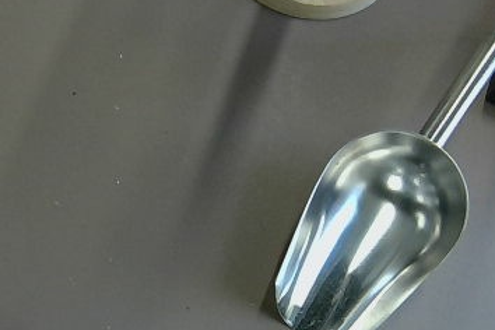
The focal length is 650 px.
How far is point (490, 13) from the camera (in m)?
0.50
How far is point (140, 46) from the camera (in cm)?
46.4
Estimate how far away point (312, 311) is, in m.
0.42
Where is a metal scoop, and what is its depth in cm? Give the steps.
Pixel: (386, 210)
Opposite edges: (355, 140), (458, 236)
Apparent span = √((458 - 355)² + (236 - 140)²) = 141 px
Actual span ≈ 9.0 cm
Distance = focal length × actual span / apparent span = 650 × 9.0 / 141 = 41.5 cm
